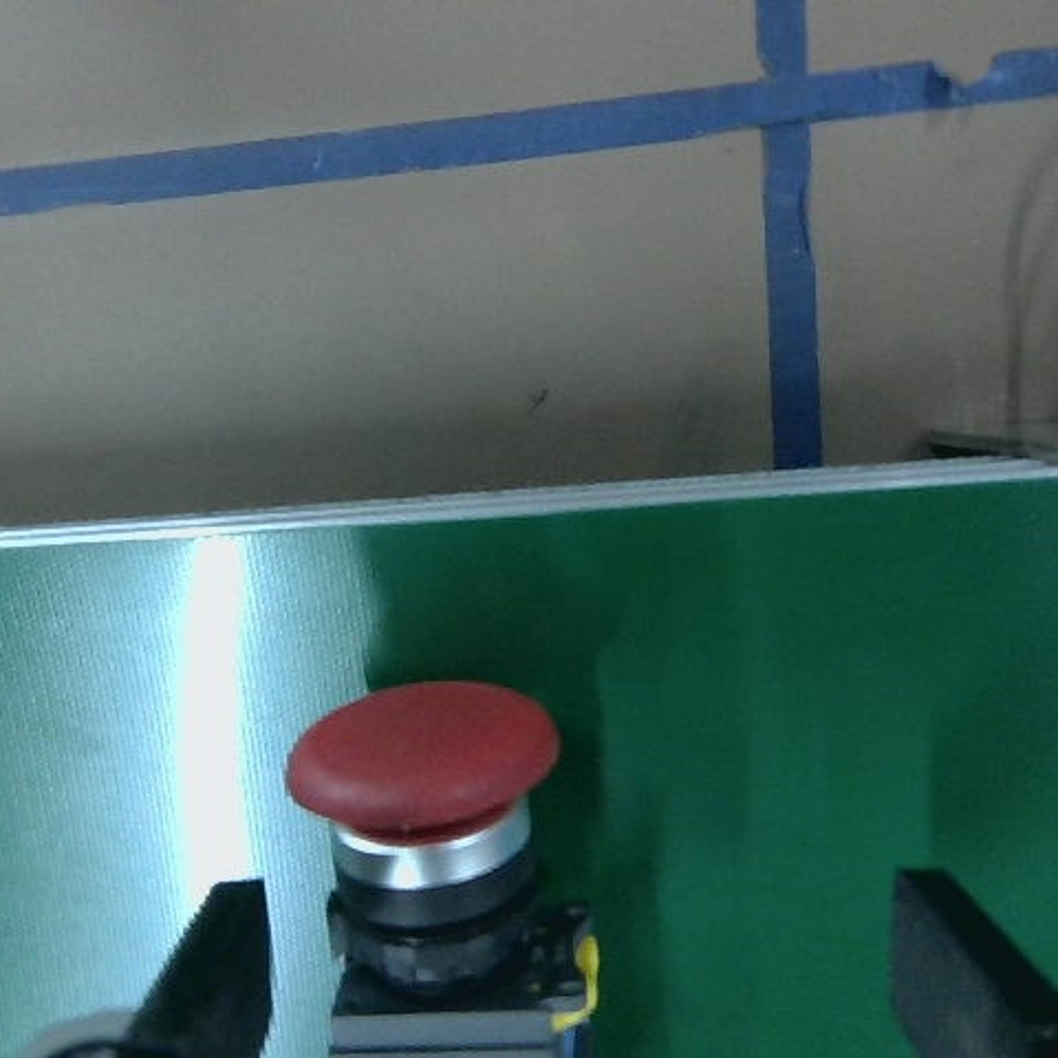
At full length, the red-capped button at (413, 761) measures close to 3.9 cm.
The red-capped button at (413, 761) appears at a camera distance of 14.1 cm.
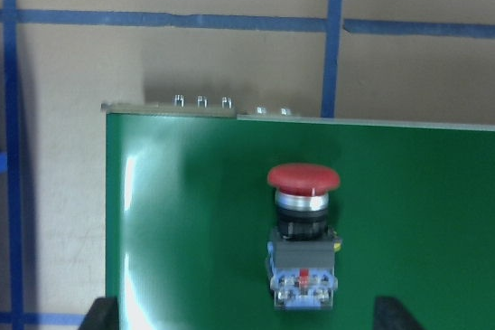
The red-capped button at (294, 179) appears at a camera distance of 24.1 cm.
